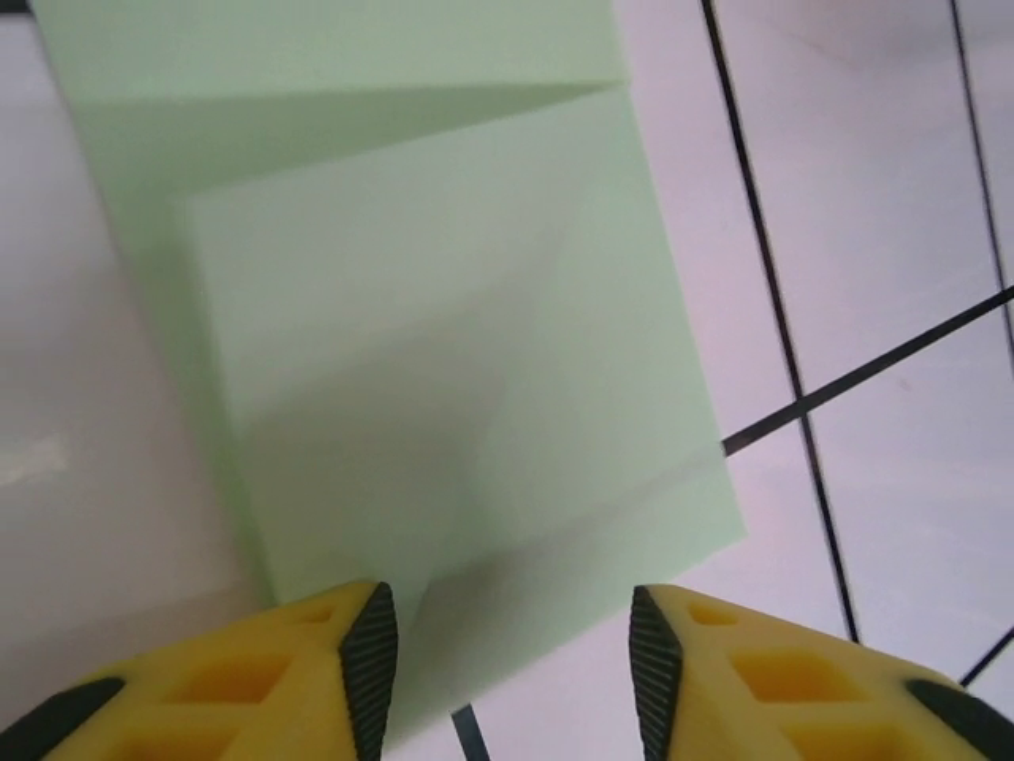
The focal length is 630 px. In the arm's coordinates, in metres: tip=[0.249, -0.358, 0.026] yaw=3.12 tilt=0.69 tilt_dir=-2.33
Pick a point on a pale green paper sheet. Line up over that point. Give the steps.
Pale green paper sheet: pixel (382, 205)
Going straight down, the gripper lands at: (464, 584)
Gap right in the image ≈ -0.015 m
Gap up in the image ≈ 0.064 m
Image right, in the arm's axes = (cos(yaw), sin(yaw)) = (cos(3.12), sin(3.12)) = (-1.000, 0.022)
Image up, in the arm's axes = (-sin(yaw), cos(yaw)) = (-0.022, -1.000)
Move = gap right * image right + gap up * image up = -0.015 * (-1.000, 0.022) + 0.064 * (-0.022, -1.000) = (0.014, -0.064) m
Goal = tip + move = (0.249, -0.358) + (0.014, -0.064) = (0.263, -0.422) m
Length of the move = sqrt(0.014^2 + (-0.064)^2) = 0.066 m
Lined up already (within 0.02 m)? 0.066 >= 0.02, so no
